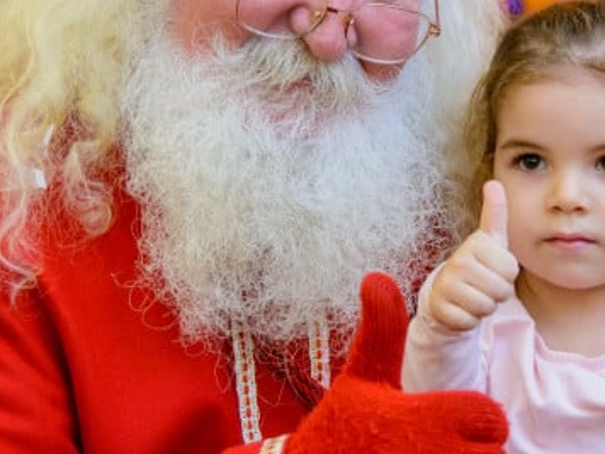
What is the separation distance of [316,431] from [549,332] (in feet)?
1.59

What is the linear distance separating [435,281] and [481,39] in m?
0.69

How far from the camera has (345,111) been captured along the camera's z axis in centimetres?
189

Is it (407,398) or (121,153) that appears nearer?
(407,398)

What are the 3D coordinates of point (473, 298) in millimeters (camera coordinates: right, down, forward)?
(163, 68, 1544)

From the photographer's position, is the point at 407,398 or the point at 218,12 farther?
the point at 218,12

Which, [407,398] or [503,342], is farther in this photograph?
[503,342]

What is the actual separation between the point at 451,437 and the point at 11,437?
48 cm

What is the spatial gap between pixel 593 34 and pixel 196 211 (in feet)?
1.60

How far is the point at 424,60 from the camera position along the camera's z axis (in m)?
2.08

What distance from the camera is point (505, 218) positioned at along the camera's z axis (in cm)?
159

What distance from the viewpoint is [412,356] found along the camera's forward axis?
170cm

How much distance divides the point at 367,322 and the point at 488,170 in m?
0.53

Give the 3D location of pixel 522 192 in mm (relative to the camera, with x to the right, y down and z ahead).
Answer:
(244, -38, 1793)

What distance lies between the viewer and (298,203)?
186 centimetres

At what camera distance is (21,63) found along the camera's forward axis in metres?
2.01

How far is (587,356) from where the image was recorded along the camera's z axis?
5.97ft

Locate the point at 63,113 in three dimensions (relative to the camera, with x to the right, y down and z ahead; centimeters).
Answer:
(-28, -13, 190)

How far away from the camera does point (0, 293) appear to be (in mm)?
1704

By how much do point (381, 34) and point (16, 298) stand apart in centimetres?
52

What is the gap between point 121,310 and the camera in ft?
5.80
